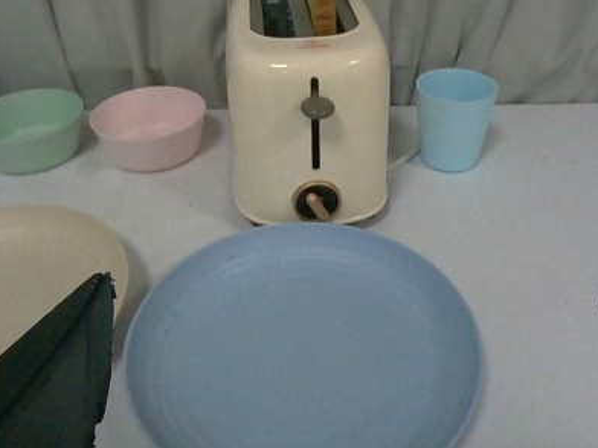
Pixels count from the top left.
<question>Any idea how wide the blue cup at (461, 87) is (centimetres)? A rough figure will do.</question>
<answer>Something like 7 centimetres.</answer>
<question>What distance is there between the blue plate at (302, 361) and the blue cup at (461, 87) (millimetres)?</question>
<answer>Somewhere around 336 millimetres.</answer>
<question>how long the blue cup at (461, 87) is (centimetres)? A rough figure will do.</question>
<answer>I make the blue cup at (461, 87) about 10 centimetres.</answer>
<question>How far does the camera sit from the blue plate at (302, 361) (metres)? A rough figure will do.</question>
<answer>It's about 0.40 metres away.</answer>
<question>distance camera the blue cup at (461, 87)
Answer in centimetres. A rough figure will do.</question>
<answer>The camera is 62 centimetres from the blue cup at (461, 87).</answer>
